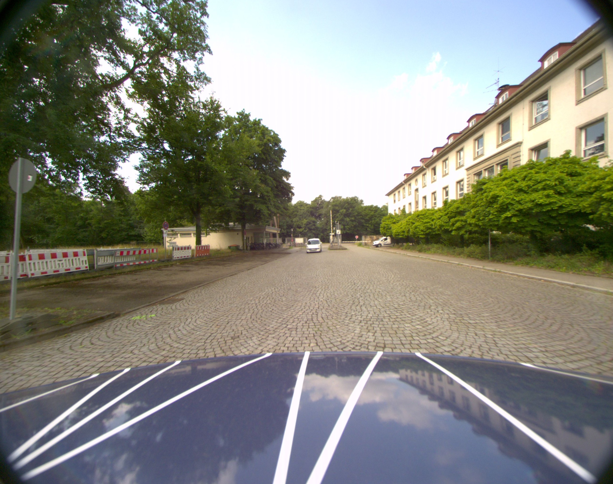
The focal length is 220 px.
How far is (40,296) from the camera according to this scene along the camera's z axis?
7.06 meters

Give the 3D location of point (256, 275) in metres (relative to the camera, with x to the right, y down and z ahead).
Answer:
(-2.68, 1.61, 11.13)

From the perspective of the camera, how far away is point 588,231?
392 inches

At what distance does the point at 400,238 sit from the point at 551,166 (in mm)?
19487

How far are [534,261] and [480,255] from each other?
308 cm

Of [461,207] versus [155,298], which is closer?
[155,298]

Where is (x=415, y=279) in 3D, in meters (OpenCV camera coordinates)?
(4.36, 1.41, 8.69)

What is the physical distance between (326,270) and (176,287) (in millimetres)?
7168

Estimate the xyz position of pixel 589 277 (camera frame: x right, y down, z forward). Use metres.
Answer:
(10.06, 1.19, 7.69)

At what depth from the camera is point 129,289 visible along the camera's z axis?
8027 mm

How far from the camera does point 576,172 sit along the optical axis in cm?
914

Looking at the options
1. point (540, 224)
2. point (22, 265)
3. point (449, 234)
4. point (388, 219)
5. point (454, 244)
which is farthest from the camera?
point (388, 219)

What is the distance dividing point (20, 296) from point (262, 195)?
84.3ft

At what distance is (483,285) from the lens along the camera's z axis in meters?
7.51

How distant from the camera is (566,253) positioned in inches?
480

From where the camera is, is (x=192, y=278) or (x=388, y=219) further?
(x=388, y=219)

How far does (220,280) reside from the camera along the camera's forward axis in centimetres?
992

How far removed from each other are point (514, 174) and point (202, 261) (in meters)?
20.5

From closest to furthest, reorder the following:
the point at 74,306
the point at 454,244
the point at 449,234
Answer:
the point at 74,306 < the point at 449,234 < the point at 454,244

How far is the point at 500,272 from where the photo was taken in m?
9.90

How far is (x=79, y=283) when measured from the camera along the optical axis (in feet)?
29.2

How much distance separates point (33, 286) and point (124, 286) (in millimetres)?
2696

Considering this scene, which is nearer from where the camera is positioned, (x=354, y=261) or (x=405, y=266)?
(x=405, y=266)
